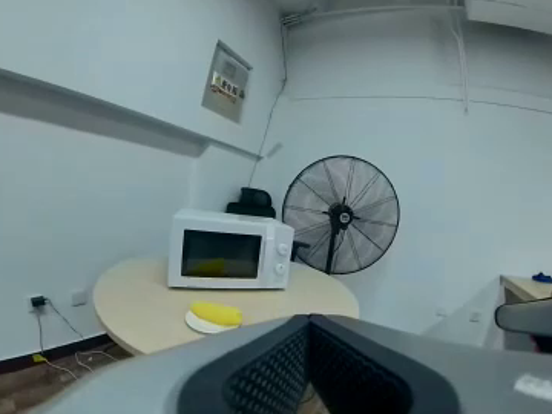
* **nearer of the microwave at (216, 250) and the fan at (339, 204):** the microwave
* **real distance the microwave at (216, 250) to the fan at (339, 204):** 0.943 m
